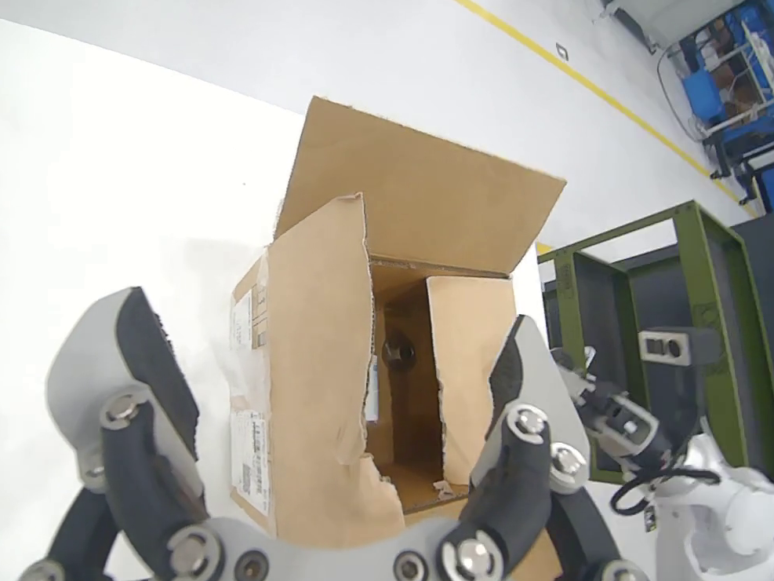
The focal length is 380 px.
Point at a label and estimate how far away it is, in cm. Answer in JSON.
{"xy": [249, 429], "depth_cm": 35.1}
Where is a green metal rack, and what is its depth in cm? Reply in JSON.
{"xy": [695, 283], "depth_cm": 79.6}
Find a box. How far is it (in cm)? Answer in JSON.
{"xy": [371, 323], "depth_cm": 20.5}
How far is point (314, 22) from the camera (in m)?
1.45
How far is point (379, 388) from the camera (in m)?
0.52
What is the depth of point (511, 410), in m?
0.09
